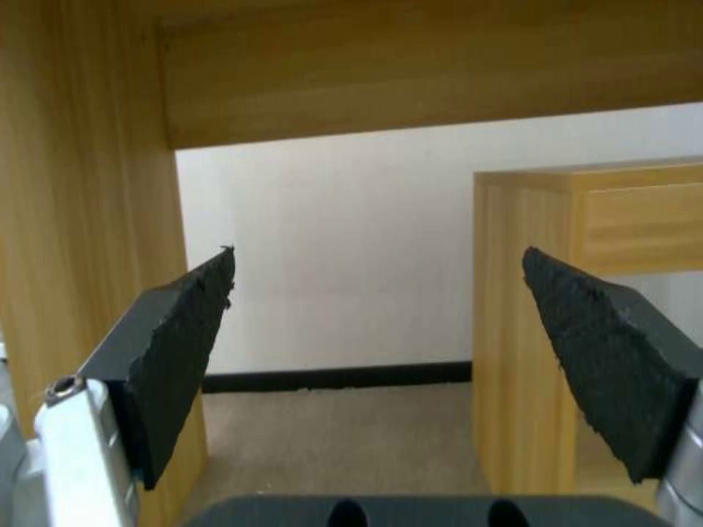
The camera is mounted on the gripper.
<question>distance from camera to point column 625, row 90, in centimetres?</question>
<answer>67.5 centimetres</answer>
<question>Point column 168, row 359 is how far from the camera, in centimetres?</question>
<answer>8.1 centimetres</answer>
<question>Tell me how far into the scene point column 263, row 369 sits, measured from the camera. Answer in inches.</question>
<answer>44.5 inches</answer>
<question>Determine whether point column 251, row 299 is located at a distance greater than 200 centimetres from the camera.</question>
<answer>No</answer>
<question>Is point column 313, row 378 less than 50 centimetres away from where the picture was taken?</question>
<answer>No</answer>
